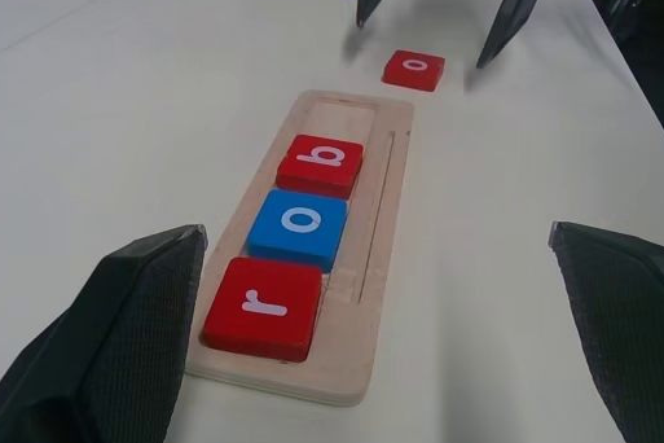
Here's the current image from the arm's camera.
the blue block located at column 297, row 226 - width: 31 mm
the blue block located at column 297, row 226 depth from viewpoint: 182 mm
